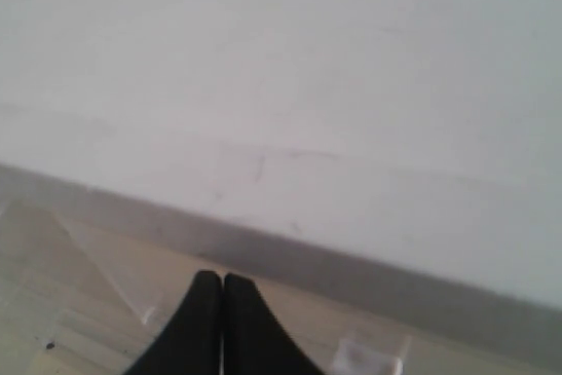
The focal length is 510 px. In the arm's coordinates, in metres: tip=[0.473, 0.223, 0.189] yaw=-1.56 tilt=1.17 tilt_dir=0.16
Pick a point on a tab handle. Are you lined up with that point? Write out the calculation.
Tab handle: pixel (368, 363)
Spot straight below the gripper: (229, 304)
Gap right in the picture ≈ 0.028 m
Gap up in the picture ≈ -0.009 m
Picture right, in the arm's axes = (cos(yaw), sin(yaw)) = (cos(-1.56), sin(-1.56)) = (0.011, -1.000)
Picture up, in the arm's axes = (-sin(yaw), cos(yaw)) = (1.000, 0.011)
Move = gap right · picture right + gap up · picture up = 0.028 · (0.011, -1.000) + (-0.009) · (1.000, 0.011) = (-0.009, -0.028) m
New position = tip + move = (0.473, 0.223) + (-0.009, -0.028) = (0.464, 0.195) m
Length of the move = √((-0.009)² + (-0.028)²) = 0.029 m
Lined up (within 0.02 m)? 0.029 ≥ 0.02, so no
